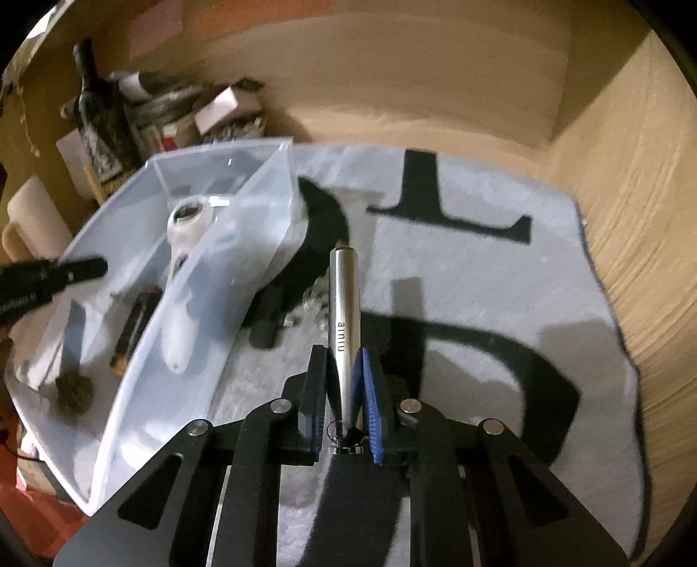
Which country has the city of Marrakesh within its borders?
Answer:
Marrakesh is in Morocco.
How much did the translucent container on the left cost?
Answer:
I can't tell its price from the photo.
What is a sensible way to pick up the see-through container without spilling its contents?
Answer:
Hold it by opposite sides with a firm grip and keep it level as you lift.
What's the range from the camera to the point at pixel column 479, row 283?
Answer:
~0.184 m.
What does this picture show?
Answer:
A dark two-fingered gripper holds a slim silver cylinder above a grey surface with big black markings, next to a translucent plastic bin with a few items in it and some clutter behind it.
